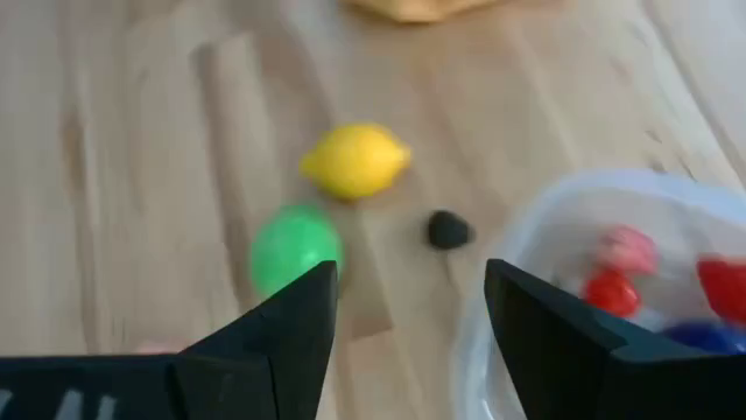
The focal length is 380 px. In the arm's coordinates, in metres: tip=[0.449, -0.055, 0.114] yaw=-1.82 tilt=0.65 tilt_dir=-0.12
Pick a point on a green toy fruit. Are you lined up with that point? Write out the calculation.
Green toy fruit: pixel (296, 240)
Where the gripper would land, going straight down: (418, 301)
Gap right in the picture ≈ -0.061 m
Gap up in the picture ≈ 0.028 m
Picture right, in the arm's axes = (cos(yaw), sin(yaw)) = (cos(-1.82), sin(-1.82)) = (-0.247, -0.969)
Picture up, in the arm's axes = (-sin(yaw), cos(yaw)) = (0.969, -0.247)
Move = gap right · picture right + gap up · picture up = -0.061 · (-0.247, -0.969) + 0.028 · (0.969, -0.247) = (0.042, 0.052) m
Goal = tip + move = (0.449, -0.055) + (0.042, 0.052) = (0.491, -0.003) m
Length of the move = √(0.042² + 0.052²) = 0.067 m
Lined up (within 0.02 m)? 0.067 ≥ 0.02, so no
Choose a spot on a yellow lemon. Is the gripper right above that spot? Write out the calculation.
Yellow lemon: pixel (358, 158)
Where the gripper would land, going straight down: (418, 301)
Gap right in the picture ≈ -0.030 m
Gap up in the picture ≈ 0.074 m
Picture right, in the arm's axes = (cos(yaw), sin(yaw)) = (cos(-1.82), sin(-1.82)) = (-0.247, -0.969)
Picture up, in the arm's axes = (-sin(yaw), cos(yaw)) = (0.969, -0.247)
Move = gap right · picture right + gap up · picture up = -0.030 · (-0.247, -0.969) + 0.074 · (0.969, -0.247) = (0.079, 0.011) m
Goal = tip + move = (0.449, -0.055) + (0.079, 0.011) = (0.528, -0.044) m
Length of the move = √(0.079² + 0.011²) = 0.080 m
Lined up (within 0.02 m)? 0.080 ≥ 0.02, so no
